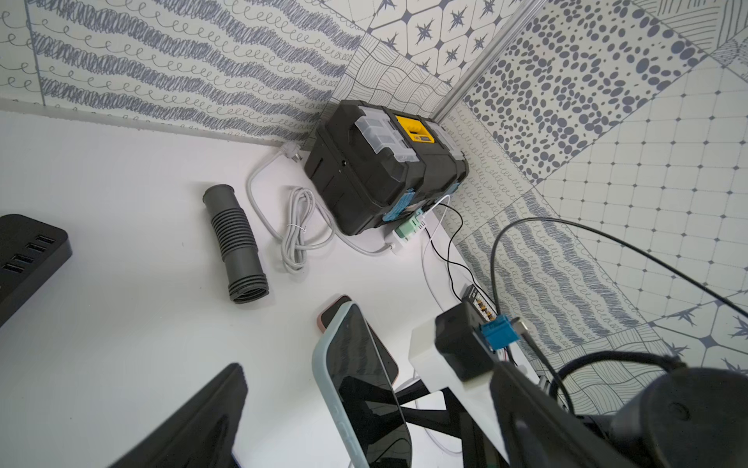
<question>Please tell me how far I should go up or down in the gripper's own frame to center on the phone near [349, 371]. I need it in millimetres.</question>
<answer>down: 85</answer>
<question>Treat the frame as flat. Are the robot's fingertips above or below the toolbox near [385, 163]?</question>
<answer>below</answer>
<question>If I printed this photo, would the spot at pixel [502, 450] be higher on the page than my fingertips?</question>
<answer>no</answer>
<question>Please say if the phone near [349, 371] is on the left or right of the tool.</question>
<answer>left</answer>
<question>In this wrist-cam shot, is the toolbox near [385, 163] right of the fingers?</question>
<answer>yes</answer>
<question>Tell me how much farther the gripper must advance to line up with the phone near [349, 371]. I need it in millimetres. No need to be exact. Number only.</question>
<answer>64</answer>
